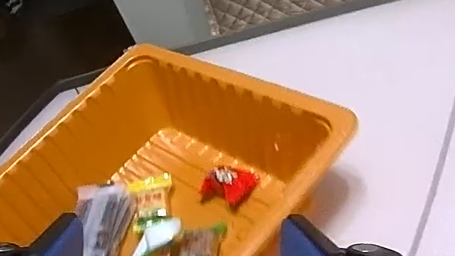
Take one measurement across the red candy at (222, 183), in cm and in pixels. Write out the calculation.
Actual span ~ 3.3 cm
Endpoints: (205, 178), (250, 193)
Apparent span = sqrt((250 - 205)**2 + (193 - 178)**2) = 47 px
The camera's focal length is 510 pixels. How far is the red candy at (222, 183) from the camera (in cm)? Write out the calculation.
Distance from the camera = focal length * actual span / apparent span = 510 * 3.3 / 47 = 35.8 cm
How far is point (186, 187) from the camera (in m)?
0.378
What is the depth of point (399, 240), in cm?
28.3
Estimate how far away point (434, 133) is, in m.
0.328
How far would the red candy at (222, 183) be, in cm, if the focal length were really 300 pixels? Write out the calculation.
Distance from the camera = focal length * actual span / apparent span = 300 * 3.3 / 47 = 21.1 cm
